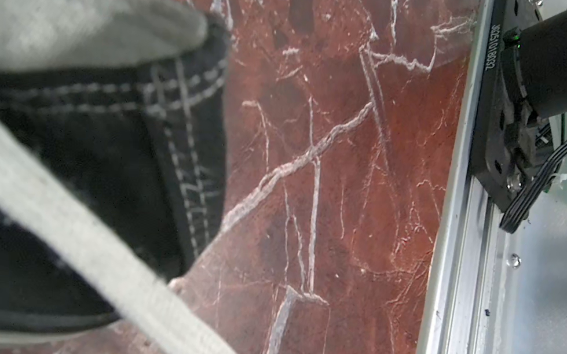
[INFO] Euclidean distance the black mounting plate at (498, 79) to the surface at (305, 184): 20 centimetres
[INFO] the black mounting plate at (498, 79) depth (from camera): 29 centimetres
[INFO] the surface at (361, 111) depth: 19 centimetres
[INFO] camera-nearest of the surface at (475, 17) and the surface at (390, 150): The surface at (390, 150)
